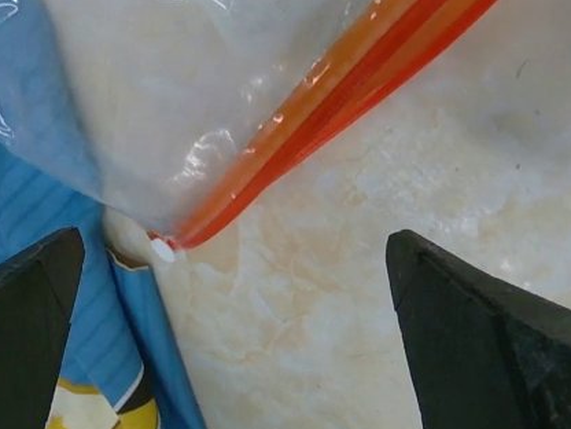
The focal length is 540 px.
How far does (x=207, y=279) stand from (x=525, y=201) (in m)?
0.15

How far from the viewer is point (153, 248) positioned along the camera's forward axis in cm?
27.4

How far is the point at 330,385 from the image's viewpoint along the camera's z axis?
0.837 ft

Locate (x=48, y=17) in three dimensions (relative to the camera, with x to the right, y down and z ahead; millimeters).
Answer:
(-113, -94, 241)

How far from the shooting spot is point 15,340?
4.02 inches

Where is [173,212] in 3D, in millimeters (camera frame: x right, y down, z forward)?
(-54, -1, 256)

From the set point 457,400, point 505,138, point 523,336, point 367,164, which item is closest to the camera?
point 523,336

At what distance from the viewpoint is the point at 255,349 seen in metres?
0.27

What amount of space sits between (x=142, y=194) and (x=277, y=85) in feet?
0.33

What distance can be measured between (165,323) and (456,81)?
194 mm

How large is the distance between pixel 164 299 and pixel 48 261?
0.17 metres

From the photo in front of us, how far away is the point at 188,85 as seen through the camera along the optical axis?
0.22 meters

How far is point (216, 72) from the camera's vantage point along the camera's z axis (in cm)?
21.0

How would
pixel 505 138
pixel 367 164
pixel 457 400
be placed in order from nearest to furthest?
pixel 457 400 → pixel 505 138 → pixel 367 164

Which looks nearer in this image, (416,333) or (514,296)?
(514,296)

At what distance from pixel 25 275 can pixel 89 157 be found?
16.9 cm

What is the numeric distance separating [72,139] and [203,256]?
0.09 metres

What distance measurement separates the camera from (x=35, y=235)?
0.878 feet

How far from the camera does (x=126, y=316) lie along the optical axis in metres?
0.29

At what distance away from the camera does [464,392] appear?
0.11 metres

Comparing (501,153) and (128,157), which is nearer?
(501,153)

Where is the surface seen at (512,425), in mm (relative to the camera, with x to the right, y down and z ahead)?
(35, 32, 89)

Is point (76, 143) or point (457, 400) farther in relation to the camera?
point (76, 143)
